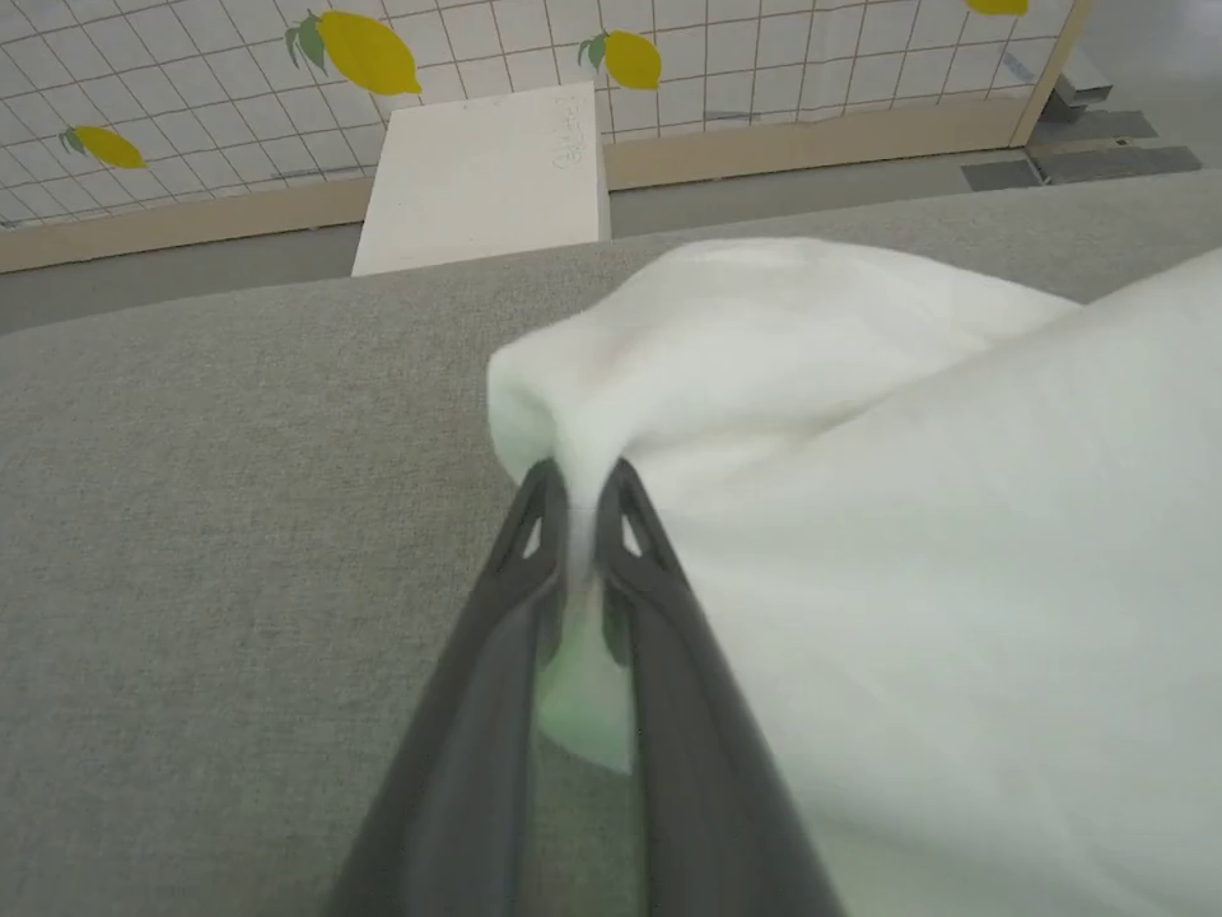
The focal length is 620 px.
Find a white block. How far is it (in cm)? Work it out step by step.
Location: (489, 186)
Edges: (372, 193), (601, 160)
Apparent size = √((601 − 372)² + (193 − 160)²) = 231 px
Physical size ≈ 22.7 cm
Distance from the camera = focal length × physical size / apparent size = 620 × 22.7 / 231 = 60.9 cm
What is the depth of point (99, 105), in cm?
65.3
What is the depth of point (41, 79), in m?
0.626
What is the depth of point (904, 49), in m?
0.614
